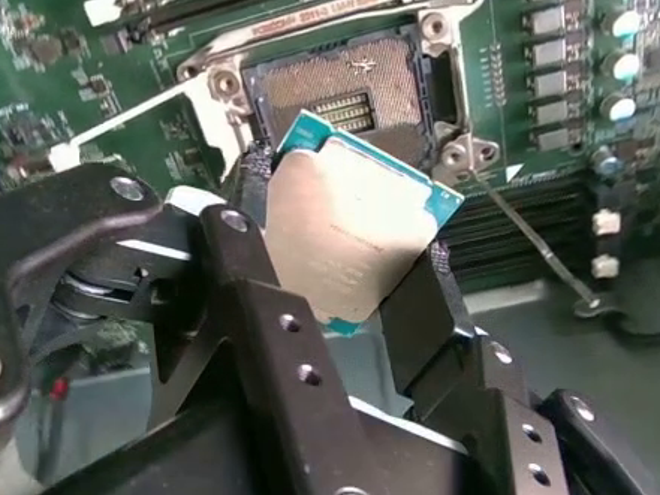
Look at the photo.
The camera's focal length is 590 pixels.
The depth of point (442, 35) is 19.1 cm.
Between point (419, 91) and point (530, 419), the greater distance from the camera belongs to point (419, 91).
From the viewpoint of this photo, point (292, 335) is 8.3 cm away.
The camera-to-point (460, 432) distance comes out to 10.4 cm.
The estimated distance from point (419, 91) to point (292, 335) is 14.3 cm.
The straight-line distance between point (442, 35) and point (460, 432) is 13.3 cm.
